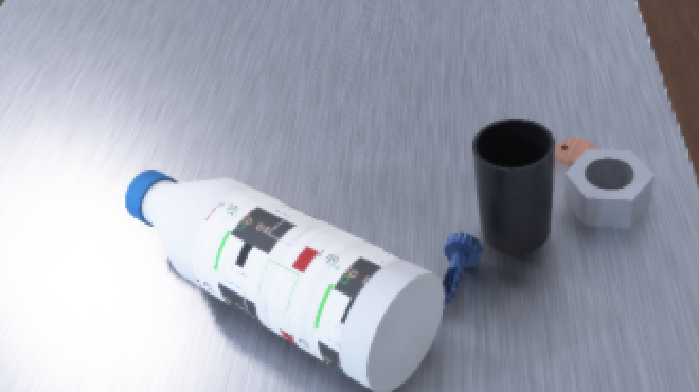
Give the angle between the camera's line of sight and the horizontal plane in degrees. 42
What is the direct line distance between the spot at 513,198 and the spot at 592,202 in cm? 5.0
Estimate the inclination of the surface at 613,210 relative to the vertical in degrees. 1
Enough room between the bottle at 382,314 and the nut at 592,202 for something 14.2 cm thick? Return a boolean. false
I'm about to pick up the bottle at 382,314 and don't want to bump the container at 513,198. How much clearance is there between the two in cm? 5.4
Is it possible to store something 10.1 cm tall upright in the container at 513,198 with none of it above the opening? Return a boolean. false
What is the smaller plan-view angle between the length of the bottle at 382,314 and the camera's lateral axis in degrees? 39
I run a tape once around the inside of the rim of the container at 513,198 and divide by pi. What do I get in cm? 3.6
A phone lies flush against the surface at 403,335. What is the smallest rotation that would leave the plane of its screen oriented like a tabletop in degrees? 90
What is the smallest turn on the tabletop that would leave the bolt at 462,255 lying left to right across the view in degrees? 68
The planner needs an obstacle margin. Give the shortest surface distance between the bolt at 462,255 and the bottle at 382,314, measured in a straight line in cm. 1.1
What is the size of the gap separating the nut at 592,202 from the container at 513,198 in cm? 1.4
